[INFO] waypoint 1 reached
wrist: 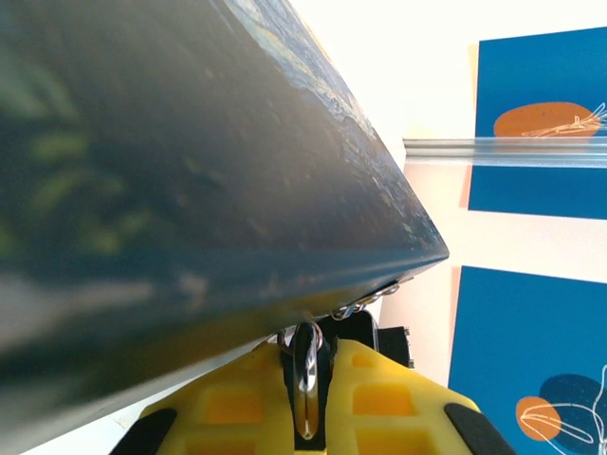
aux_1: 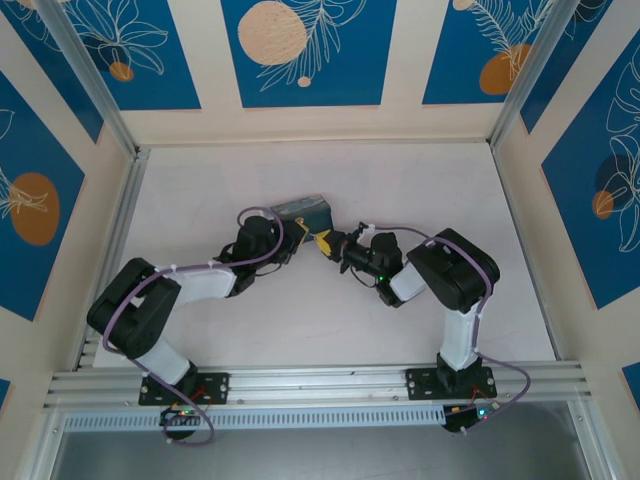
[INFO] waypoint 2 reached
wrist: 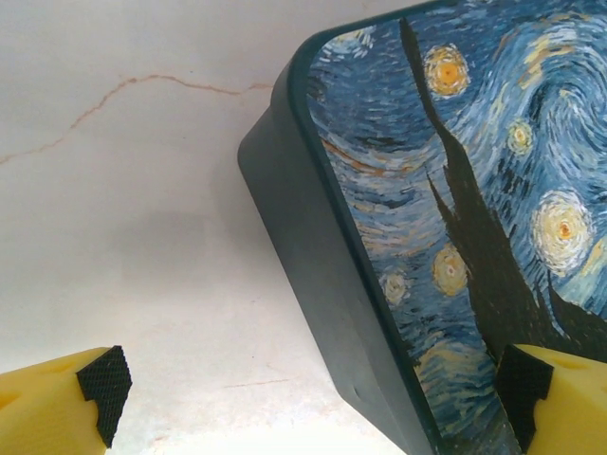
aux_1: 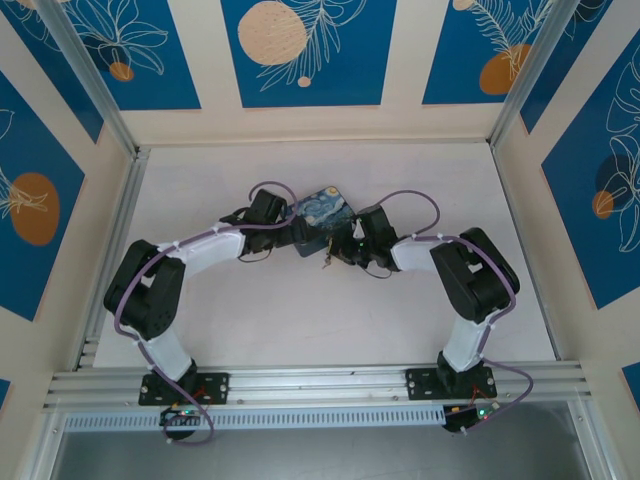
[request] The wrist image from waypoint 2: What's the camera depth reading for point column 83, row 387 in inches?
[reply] 3.1 inches
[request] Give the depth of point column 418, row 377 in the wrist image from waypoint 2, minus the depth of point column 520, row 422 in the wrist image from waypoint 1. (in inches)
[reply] -19.7 inches
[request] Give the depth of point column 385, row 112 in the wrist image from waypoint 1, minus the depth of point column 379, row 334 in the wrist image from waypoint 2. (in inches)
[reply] 19.8 inches
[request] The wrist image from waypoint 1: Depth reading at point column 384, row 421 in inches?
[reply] 2.3 inches
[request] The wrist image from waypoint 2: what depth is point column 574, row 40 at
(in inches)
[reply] 4.1 inches
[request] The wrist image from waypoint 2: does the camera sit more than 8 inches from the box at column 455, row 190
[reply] no
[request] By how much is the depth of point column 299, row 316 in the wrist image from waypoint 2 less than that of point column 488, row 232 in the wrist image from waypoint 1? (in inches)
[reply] 21.5 inches
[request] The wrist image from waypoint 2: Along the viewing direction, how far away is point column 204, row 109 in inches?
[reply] 5.6 inches
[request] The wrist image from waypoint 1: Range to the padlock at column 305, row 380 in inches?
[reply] 2.9 inches
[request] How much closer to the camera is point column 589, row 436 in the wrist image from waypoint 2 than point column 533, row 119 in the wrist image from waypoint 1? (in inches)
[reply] 22.7 inches
